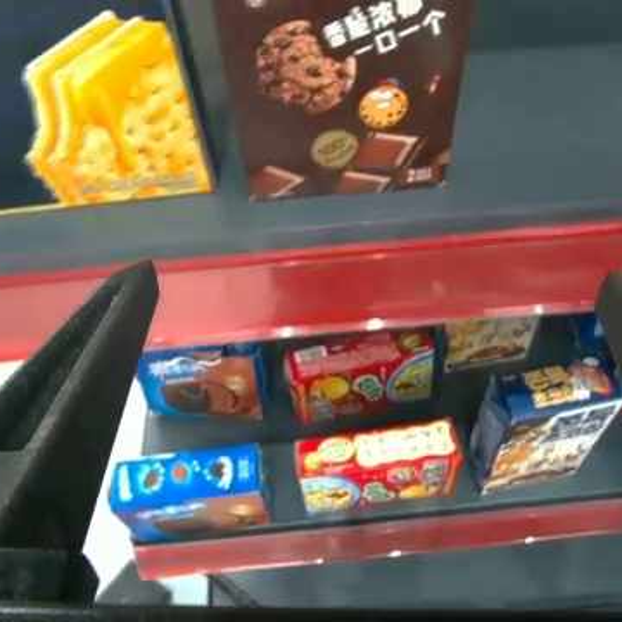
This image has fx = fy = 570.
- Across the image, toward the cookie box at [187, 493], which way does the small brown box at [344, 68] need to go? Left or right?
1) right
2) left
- 2
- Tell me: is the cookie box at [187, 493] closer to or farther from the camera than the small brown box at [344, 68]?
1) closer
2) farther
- 2
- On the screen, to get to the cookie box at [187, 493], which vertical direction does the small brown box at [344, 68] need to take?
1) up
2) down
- 2
